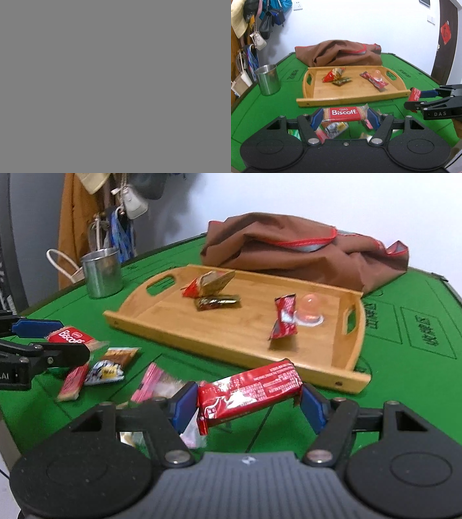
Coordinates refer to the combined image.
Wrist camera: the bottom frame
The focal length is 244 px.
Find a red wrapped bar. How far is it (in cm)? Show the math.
Position in the image: (249, 387)
Opposite edges: (198, 410), (295, 370)
Apparent span = sqrt((295 - 198)^2 + (410 - 370)^2) = 105 px
Actual span: about 6.3 cm
Depth = focal length * actual span / apparent span = 244 * 6.3 / 105 = 14.6 cm
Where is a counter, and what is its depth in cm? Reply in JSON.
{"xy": [416, 381], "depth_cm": 25.7}
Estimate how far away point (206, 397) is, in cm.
13.3
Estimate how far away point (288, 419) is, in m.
0.22
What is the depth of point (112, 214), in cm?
77.7
